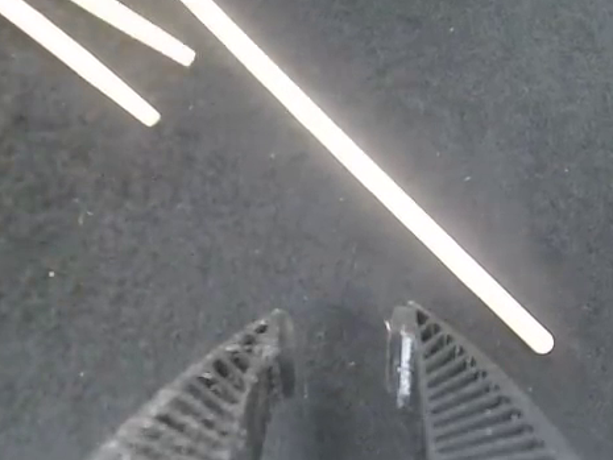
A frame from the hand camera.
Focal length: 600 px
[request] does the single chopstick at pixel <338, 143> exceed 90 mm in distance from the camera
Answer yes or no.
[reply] yes
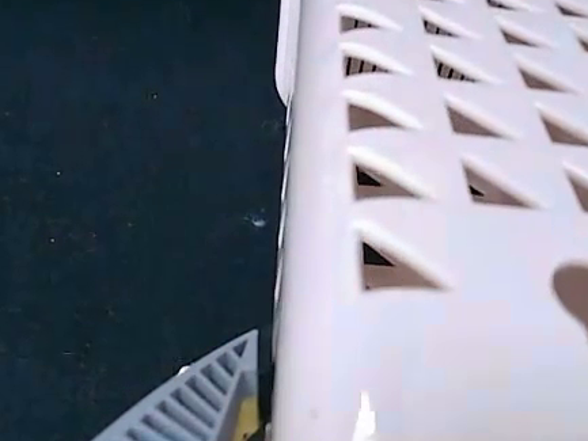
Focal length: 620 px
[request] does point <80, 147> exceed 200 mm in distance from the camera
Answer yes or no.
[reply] yes
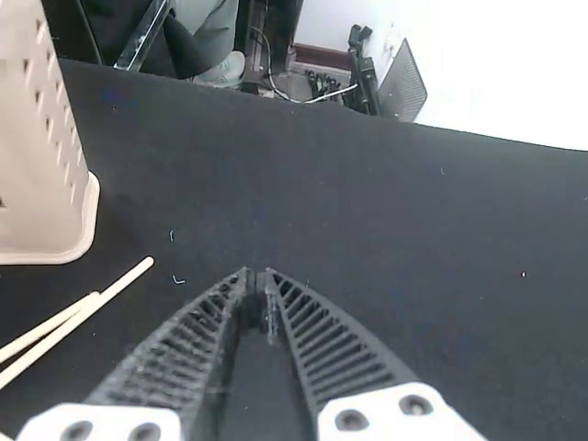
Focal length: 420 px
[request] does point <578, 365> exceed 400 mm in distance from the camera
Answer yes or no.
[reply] no
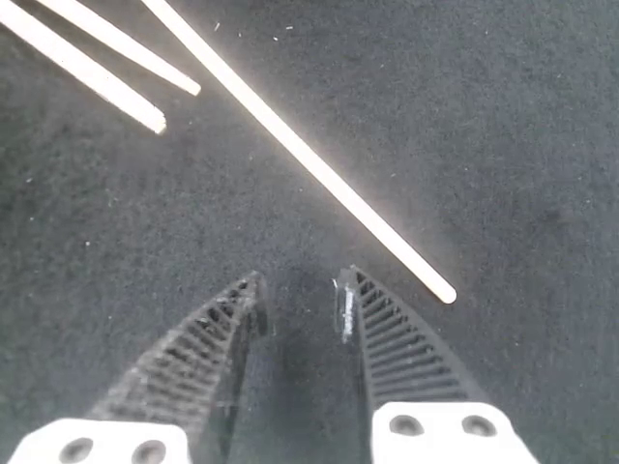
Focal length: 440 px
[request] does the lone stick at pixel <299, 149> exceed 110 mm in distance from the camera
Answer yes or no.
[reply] yes
